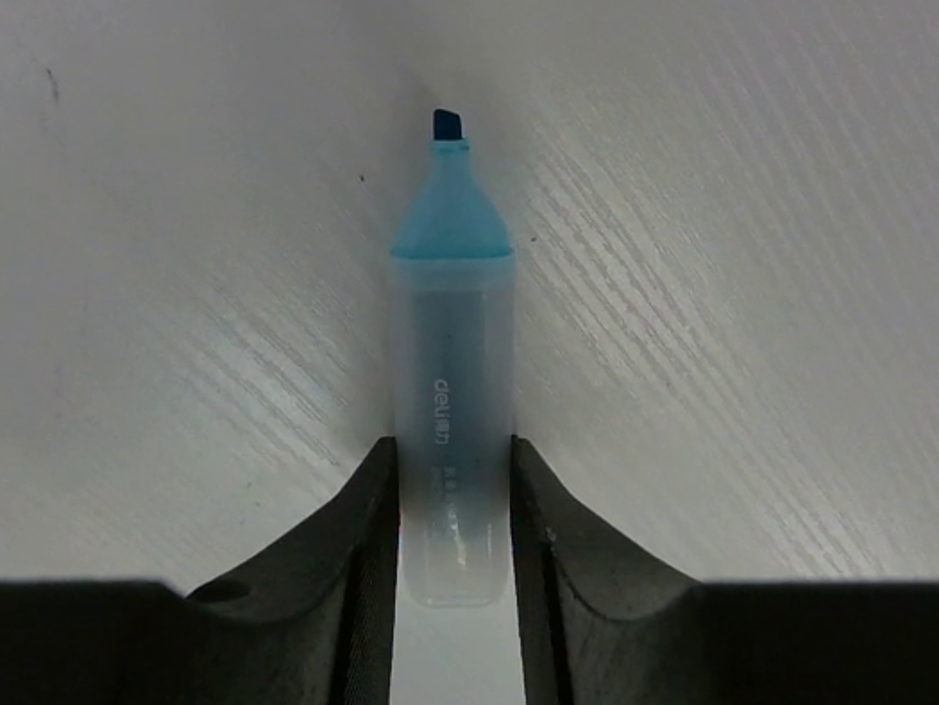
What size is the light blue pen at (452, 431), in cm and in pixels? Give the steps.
Real size ≈ 10.3 cm
Edges: (452, 113), (452, 605)
Apparent size = 605 − 113 = 492 px
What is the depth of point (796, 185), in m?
0.136
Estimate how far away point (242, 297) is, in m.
0.140
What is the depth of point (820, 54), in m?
0.128
